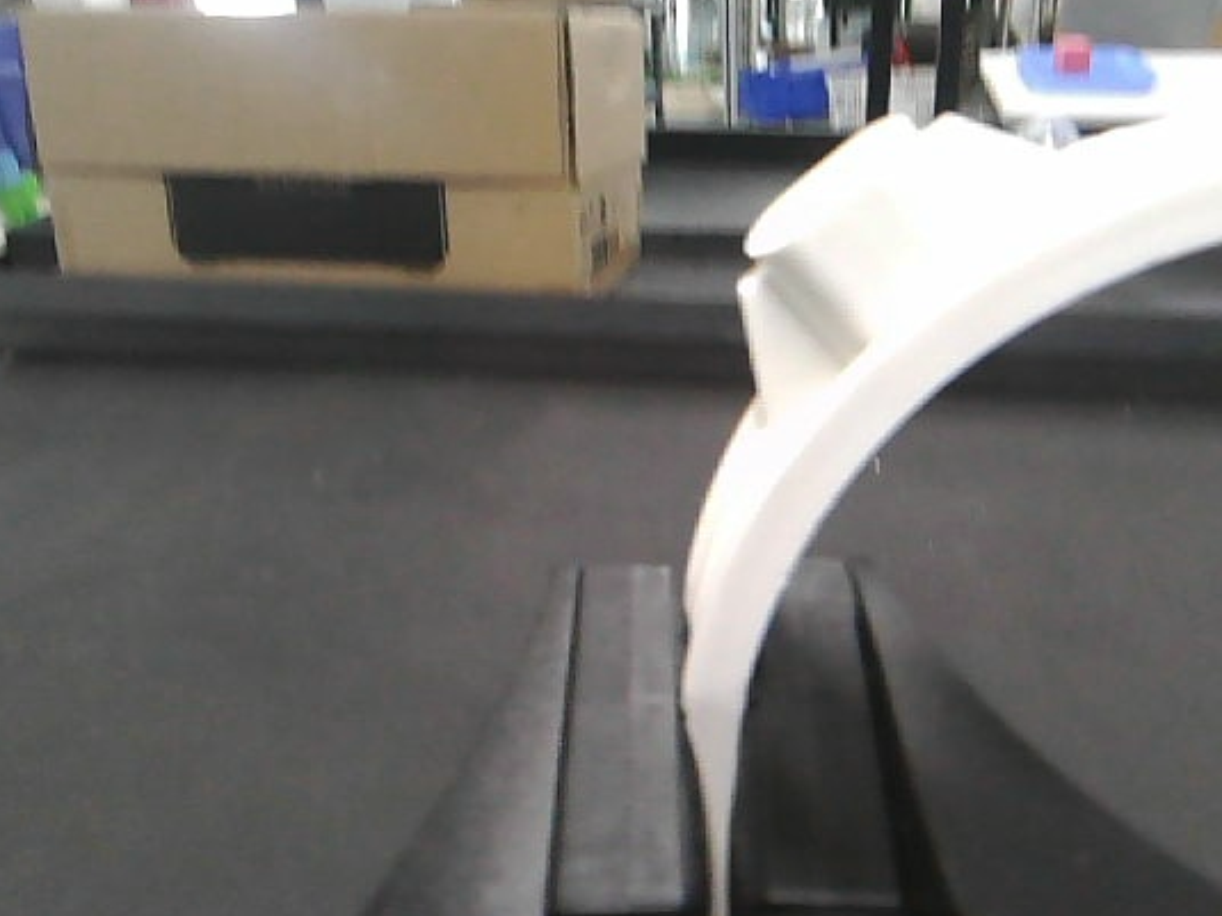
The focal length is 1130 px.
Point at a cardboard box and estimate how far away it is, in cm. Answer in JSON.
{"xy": [451, 147], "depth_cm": 90.4}
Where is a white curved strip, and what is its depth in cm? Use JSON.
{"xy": [891, 272], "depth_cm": 8.5}
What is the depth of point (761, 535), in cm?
7.9
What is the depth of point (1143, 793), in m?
0.534
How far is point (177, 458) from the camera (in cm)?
84.6
